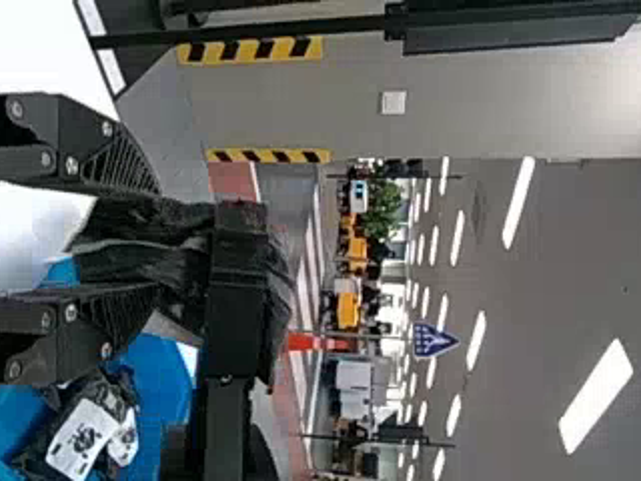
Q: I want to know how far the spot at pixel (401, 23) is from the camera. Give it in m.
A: Maybe 1.378 metres.
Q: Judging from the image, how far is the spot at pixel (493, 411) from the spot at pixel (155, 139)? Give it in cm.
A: About 502.2 centimetres, straight-line.
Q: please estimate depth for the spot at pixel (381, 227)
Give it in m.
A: Estimated at 8.365 metres.
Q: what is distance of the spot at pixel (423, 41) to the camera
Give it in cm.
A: It's about 151.6 centimetres away.
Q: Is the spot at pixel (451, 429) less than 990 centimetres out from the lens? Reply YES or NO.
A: YES.
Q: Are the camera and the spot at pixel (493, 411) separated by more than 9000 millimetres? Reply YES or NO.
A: NO.
